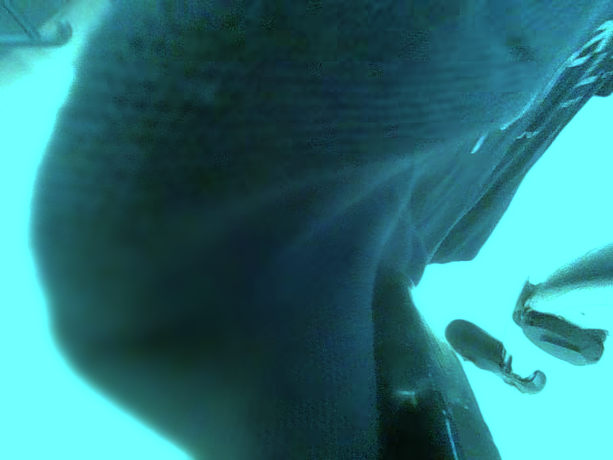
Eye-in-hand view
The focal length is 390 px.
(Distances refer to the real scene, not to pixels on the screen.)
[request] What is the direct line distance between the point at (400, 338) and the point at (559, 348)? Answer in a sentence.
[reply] From the point at (400, 338) to the point at (559, 348) it is 18.5in.
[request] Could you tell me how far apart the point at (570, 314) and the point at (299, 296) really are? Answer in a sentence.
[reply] A straight line from the point at (570, 314) to the point at (299, 296) would be 17.6in long.
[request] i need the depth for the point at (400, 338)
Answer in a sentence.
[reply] From the viewpoint of this photo, the point at (400, 338) is 2.5in away.
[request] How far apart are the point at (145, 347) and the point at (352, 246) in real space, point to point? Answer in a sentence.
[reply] The point at (352, 246) lies at a distance from the point at (145, 347) of about 1.5in.
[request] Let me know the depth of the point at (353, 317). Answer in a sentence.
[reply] The camera depth at the point at (353, 317) is 2.5in.
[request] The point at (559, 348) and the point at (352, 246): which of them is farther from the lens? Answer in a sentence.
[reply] Comparing the point at (352, 246) and the point at (559, 348), the more distant object is the point at (559, 348).
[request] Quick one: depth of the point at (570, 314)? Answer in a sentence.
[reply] The point at (570, 314) sits 16.0in from the camera.
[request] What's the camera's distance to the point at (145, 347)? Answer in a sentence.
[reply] The point at (145, 347) is at a depth of 2.3in.
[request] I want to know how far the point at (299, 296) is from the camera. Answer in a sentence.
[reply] The photo places the point at (299, 296) at a depth of 2.4in.
